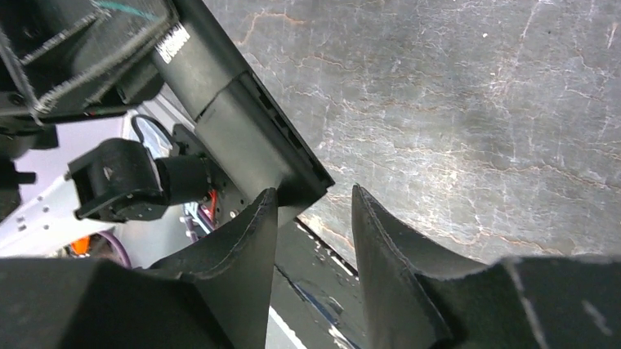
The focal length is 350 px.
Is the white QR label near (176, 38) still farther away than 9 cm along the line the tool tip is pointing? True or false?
False
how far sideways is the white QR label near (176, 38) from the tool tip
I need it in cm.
Approximately 6.0 cm left.
